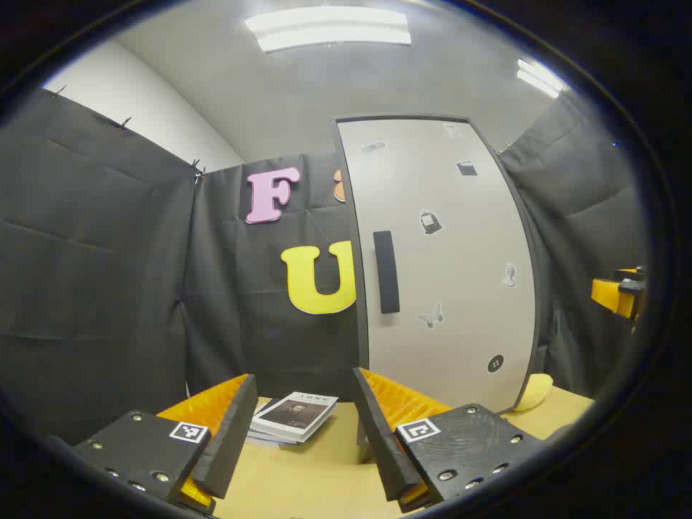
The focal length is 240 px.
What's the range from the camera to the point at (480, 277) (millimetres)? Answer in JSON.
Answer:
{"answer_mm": 363}
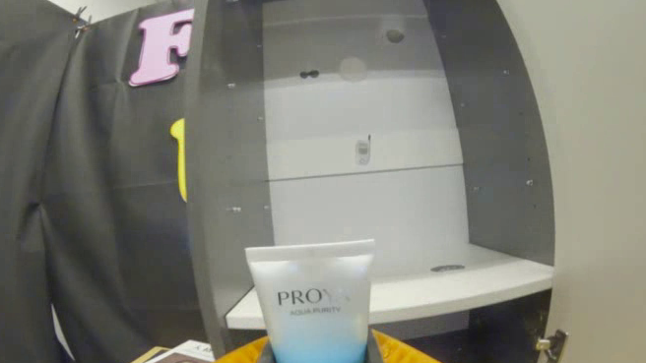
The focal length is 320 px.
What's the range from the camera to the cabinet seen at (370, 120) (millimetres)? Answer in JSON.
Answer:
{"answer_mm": 578}
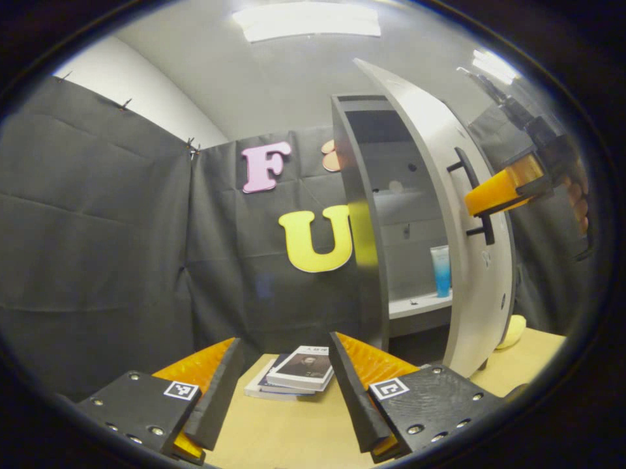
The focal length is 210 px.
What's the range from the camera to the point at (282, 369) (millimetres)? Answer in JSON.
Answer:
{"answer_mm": 522}
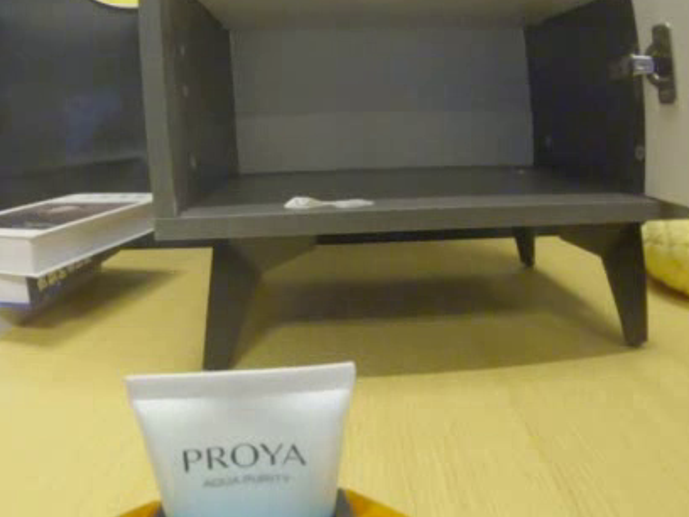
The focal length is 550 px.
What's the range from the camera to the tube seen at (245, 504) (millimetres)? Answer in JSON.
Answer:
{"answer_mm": 117}
